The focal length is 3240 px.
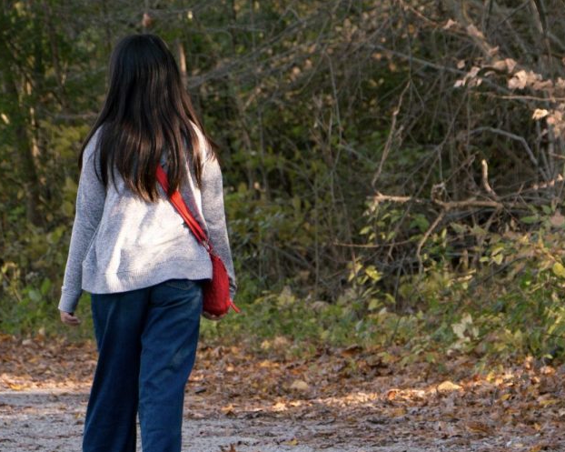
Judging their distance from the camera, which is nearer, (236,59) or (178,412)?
(178,412)

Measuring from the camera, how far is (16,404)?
22342 mm

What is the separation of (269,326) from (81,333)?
3463 mm

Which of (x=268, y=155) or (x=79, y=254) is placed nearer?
(x=79, y=254)

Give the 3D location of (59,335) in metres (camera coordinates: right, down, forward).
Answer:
(-2.28, 1.12, 33.24)

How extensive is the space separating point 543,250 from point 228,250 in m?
9.60

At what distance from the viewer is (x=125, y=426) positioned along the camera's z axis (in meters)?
13.4

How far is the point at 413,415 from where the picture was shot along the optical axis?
1982 centimetres

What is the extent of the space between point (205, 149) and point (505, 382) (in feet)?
26.8

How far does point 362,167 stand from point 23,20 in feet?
23.4

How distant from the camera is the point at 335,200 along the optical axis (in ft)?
110

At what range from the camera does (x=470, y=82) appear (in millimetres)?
27093

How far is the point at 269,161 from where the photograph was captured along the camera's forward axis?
116 feet

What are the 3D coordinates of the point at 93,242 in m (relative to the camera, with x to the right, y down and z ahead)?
(-0.77, 0.07, 13.27)

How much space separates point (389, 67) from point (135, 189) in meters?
18.4

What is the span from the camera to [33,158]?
39.6m

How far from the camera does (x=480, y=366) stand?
73.3 feet

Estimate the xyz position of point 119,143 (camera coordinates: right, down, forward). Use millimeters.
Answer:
(-662, -336, 13164)

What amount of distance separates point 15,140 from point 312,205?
565 centimetres

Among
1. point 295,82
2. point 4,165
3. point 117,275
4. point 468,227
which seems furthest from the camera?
point 4,165

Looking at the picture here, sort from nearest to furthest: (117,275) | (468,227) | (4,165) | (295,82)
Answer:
(117,275), (468,227), (295,82), (4,165)

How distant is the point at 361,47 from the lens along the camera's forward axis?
3004 centimetres
